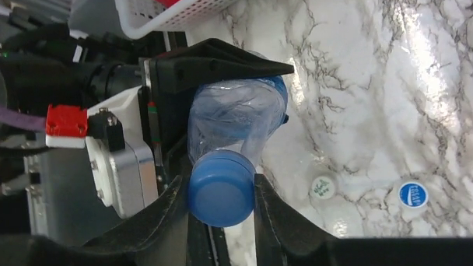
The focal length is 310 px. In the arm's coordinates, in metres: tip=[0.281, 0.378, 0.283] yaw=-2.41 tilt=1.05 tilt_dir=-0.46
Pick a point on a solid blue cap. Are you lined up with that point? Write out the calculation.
Solid blue cap: at (222, 184)
Where the gripper would land if it went straight down: (349, 167)
Gap right in the picture ≈ 0.009 m, ignoring height (the point only appears left of the landing spot because of the viewpoint)
Gap up in the picture ≈ 0.000 m
Picture right, in the arm's axes = (cos(yaw), sin(yaw)) = (cos(-2.41), sin(-2.41)) = (-0.744, -0.668)
Picture up, in the arm's axes = (-sin(yaw), cos(yaw)) = (0.668, -0.744)
Move = gap right × picture right + gap up × picture up = 0.009 × (-0.744, -0.668) + 0.000 × (0.668, -0.744) = (-0.007, -0.006) m
Goal = tip + move = (0.281, 0.378) + (-0.007, -0.006) = (0.274, 0.372) m
Distance to move = √((-0.007)² + (-0.006)²) = 0.009 m
Lined up (within 0.02 m)? 0.009 < 0.02, so yes
